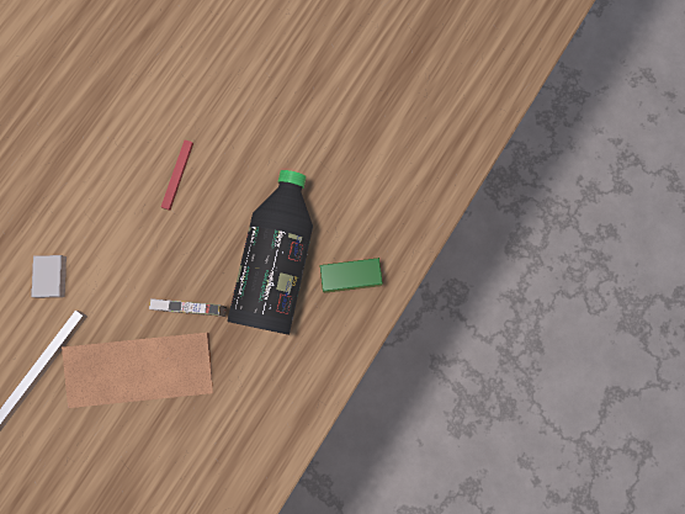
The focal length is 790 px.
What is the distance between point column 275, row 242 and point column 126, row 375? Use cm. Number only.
22.6
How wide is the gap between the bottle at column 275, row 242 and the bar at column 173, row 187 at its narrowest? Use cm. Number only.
10.1
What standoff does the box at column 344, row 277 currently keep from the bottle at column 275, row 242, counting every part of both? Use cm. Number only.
1.6
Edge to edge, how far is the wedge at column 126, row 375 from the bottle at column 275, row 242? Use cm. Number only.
3.1
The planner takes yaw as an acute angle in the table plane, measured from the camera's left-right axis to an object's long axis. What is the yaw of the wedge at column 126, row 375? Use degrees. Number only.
6
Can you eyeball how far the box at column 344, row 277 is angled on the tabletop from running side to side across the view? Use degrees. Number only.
7
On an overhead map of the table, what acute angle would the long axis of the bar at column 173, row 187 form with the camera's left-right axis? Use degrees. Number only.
73
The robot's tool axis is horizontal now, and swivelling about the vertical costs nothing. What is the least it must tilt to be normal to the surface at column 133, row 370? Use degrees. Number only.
78
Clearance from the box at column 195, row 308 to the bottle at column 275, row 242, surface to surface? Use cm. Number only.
0.9
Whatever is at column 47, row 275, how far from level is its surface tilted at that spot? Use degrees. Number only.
0
